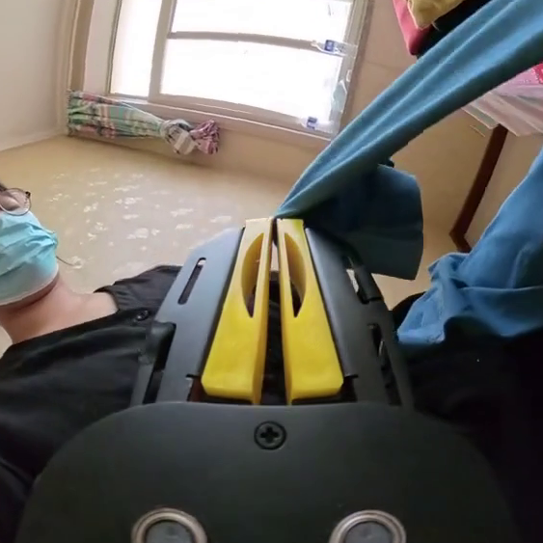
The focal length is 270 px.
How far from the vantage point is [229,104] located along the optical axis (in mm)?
1454

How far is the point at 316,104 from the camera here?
1323 millimetres

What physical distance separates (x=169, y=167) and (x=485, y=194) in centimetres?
178.3

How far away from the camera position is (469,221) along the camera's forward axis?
1.261m

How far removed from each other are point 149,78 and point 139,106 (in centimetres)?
29.8

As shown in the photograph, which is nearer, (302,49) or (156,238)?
(156,238)

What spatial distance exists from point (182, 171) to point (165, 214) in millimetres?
518

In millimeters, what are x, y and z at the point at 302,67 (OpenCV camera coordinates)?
(182, -1137, 1229)

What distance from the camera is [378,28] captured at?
881mm

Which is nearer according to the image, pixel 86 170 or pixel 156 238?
pixel 156 238

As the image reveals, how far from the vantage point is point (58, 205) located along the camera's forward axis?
0.902m

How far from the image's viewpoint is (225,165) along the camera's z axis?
4.974 feet

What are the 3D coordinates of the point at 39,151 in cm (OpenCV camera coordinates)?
(-161.3, -74.8, 131.0)

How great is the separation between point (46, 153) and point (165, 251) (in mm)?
1409

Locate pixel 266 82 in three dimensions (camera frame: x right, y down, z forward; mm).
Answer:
(-26, -1108, 1340)

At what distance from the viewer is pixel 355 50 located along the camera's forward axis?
3.333 ft

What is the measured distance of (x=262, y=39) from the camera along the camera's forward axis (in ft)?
3.910

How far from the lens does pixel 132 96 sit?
64.43 inches

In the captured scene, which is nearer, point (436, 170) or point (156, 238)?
point (156, 238)

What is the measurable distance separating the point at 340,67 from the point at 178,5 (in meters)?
1.223

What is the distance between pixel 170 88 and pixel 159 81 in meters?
0.109
